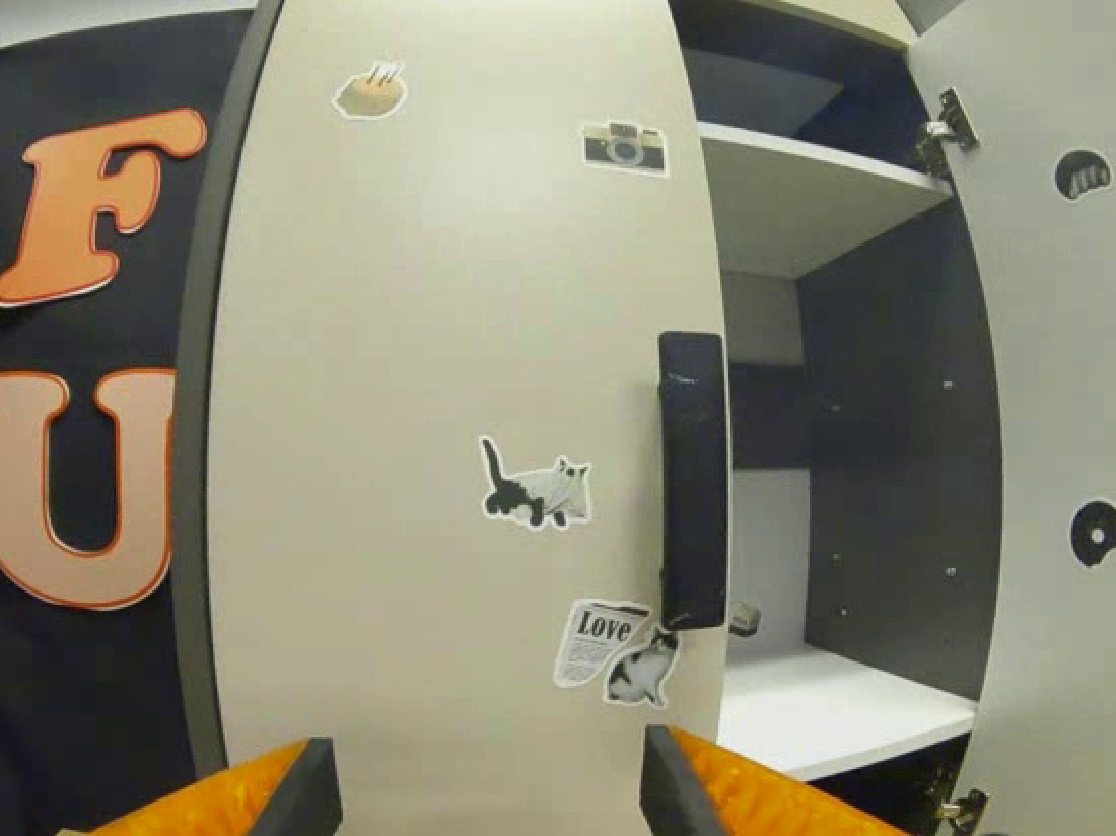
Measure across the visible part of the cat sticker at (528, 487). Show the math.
Physical span ≈ 5.0 cm
Edge pixels: (487, 478), (592, 502)
Span in pixels = √((592 − 487)² + (502 − 478)²) = 108 px
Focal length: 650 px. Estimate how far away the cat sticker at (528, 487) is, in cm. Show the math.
Distance from the camera = focal length × physical span / span in pixels = 650 × 5.0 / 108 = 30.1 cm
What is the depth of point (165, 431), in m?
0.673
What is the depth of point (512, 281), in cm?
30.3
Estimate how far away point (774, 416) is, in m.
0.622
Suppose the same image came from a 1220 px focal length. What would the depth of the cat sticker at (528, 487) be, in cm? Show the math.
Distance from the camera = focal length × physical span / span in pixels = 1220 × 5.0 / 108 = 56.5 cm
